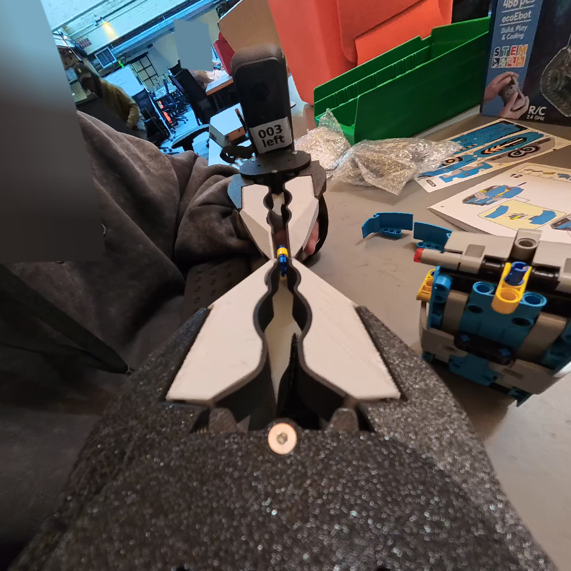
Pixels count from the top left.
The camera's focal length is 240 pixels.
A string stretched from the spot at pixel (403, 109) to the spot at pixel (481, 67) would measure 0.135 m.
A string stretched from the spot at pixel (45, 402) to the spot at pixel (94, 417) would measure 0.040 m.
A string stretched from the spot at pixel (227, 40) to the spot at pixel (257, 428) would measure 1.320 m.
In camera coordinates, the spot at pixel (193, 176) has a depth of 0.379 m.
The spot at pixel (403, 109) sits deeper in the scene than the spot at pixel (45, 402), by 0.207 m.
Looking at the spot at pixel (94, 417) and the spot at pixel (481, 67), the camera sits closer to the spot at pixel (94, 417).
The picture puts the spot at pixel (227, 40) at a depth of 0.936 m.
